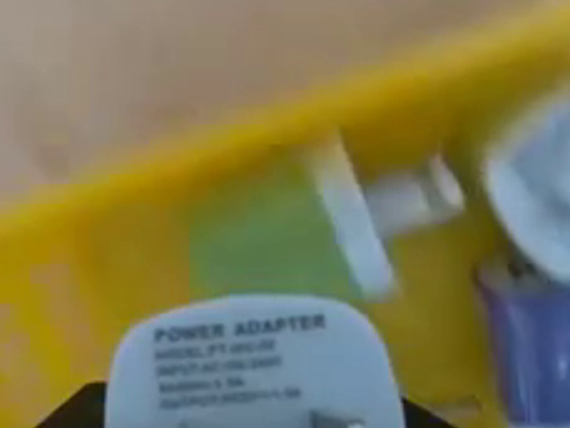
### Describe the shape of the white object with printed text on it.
It is a block with a flat face and rounded corners.

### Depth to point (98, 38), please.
183 mm.

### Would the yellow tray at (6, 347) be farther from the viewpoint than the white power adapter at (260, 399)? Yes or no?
Yes.

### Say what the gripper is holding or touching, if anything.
The gripper appears to be holding a white power adapter.

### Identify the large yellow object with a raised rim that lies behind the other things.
It is a yellow tray or bin.

